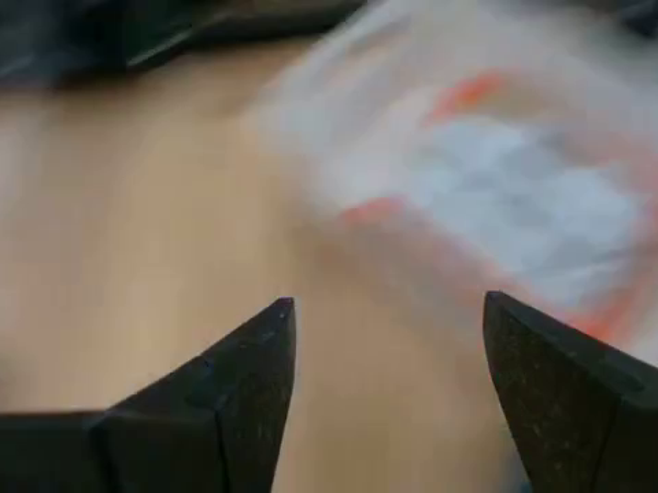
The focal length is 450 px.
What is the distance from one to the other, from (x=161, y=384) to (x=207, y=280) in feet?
0.65

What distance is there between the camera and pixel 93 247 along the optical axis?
274 mm

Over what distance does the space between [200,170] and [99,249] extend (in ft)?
0.26

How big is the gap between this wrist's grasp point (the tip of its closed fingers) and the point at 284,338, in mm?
29

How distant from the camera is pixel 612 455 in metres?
0.06

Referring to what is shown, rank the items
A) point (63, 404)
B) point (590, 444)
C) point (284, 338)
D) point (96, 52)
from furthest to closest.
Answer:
point (96, 52) > point (63, 404) > point (284, 338) > point (590, 444)

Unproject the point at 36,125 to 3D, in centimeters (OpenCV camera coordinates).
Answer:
(-20.5, -8.5, 31.7)

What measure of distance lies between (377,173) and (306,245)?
65 mm

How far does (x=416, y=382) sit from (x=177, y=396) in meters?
0.19

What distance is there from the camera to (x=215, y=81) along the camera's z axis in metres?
0.32

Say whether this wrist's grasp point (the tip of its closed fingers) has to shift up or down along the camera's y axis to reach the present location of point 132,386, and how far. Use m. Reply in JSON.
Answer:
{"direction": "down", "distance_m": 0.055}

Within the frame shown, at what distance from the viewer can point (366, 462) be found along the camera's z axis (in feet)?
0.71

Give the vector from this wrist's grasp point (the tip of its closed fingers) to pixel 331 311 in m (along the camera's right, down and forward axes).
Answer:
(-0.013, 0.017, 0.139)

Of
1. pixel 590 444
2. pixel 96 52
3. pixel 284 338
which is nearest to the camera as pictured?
pixel 590 444

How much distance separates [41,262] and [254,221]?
0.427ft

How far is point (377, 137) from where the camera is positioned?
0.954 ft

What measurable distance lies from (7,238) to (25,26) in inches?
6.21

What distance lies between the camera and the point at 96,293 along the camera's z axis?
262mm

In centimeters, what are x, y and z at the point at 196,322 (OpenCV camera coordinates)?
(-7.3, 4.2, 25.0)

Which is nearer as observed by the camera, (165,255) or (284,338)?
(284,338)

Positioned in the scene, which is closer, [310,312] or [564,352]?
[564,352]

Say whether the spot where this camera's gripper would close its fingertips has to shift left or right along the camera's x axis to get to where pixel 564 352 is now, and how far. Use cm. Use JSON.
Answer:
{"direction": "right", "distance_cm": 2.4}

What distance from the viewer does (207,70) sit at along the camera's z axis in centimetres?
32.6

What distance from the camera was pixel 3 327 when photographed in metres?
0.26

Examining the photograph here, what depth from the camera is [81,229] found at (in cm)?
28.0

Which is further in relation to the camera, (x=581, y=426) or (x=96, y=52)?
(x=96, y=52)

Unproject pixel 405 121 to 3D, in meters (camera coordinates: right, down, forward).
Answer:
(0.050, -0.082, 0.291)
